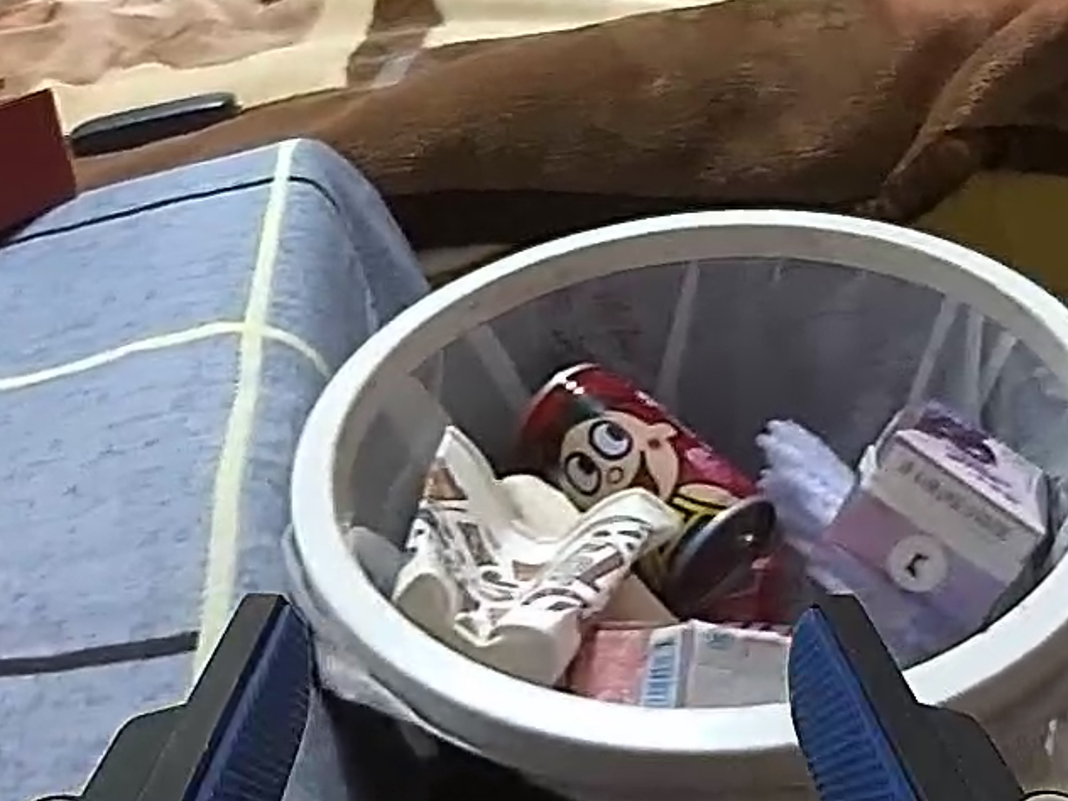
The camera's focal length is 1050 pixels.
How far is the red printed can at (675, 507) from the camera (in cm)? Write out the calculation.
Real span ≈ 10.6 cm
Edges: (546, 382), (769, 599)
Apparent span = √((769 - 546)² + (599 - 382)²) = 311 px
Distance from the camera = focal length × real span / apparent span = 1050 × 10.6 / 311 = 35.8 cm
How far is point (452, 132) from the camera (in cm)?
69.2
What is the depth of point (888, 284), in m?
0.353
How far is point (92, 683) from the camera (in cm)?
22.9
